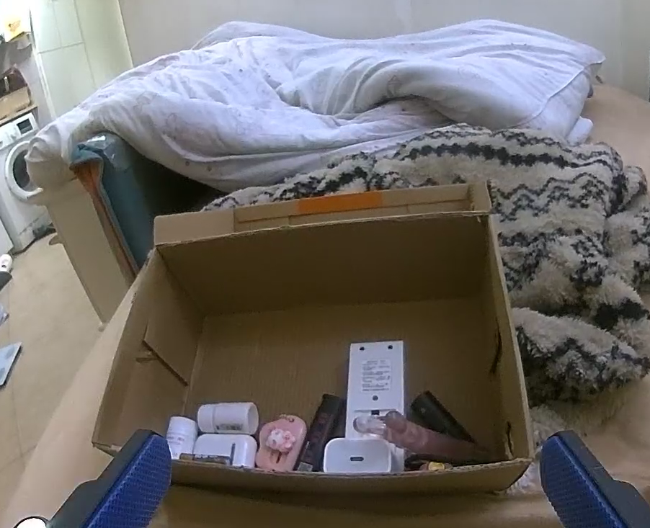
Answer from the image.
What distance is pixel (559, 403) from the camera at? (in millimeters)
299
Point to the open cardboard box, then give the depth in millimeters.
(334, 271), 375 millimetres
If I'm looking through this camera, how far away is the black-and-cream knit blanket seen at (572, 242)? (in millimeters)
378
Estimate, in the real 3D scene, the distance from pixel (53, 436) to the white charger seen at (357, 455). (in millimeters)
347
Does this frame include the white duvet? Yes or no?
yes
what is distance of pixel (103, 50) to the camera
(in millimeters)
3165
